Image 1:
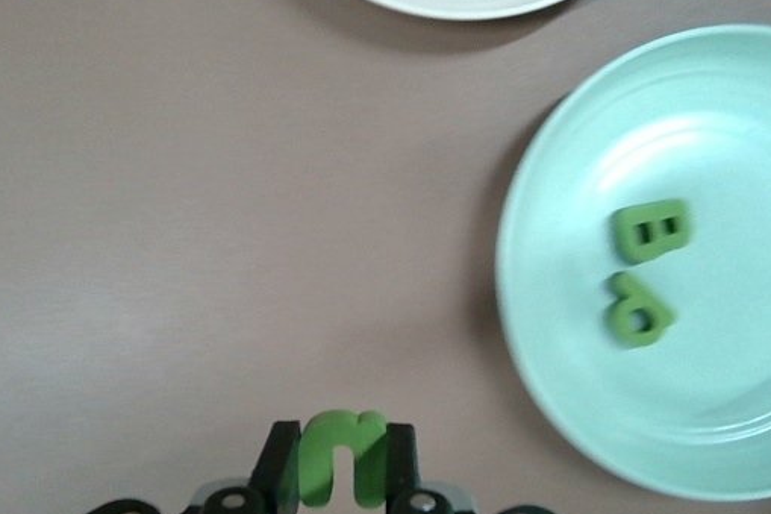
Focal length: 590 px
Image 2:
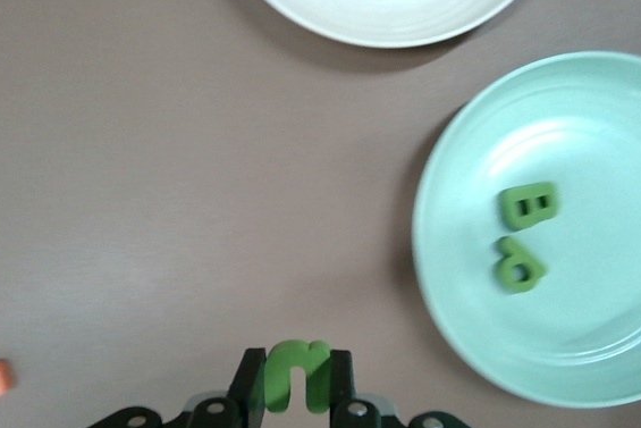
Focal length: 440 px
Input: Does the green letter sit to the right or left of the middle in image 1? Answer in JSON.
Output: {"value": "right"}
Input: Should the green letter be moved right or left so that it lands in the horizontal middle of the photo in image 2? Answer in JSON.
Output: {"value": "left"}
